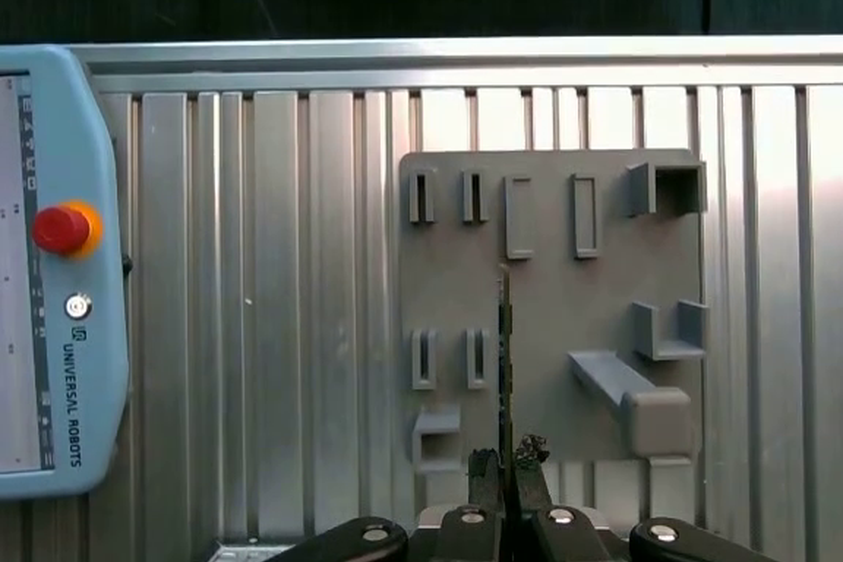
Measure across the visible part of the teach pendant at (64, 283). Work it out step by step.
Real span ≈ 29.0 cm
Edge pixels: (64, 49), (64, 495)
Span in the image = 495 - 49 = 446 px
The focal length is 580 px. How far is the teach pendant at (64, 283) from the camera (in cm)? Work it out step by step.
Depth = focal length × real span / span in the image = 580 × 29.0 / 446 = 37.7 cm
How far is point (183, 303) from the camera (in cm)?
40.7
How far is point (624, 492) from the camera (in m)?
0.408
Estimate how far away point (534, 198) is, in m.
0.405
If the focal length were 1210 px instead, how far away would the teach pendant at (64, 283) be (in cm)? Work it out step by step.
Depth = focal length × real span / span in the image = 1210 × 29.0 / 446 = 78.7 cm
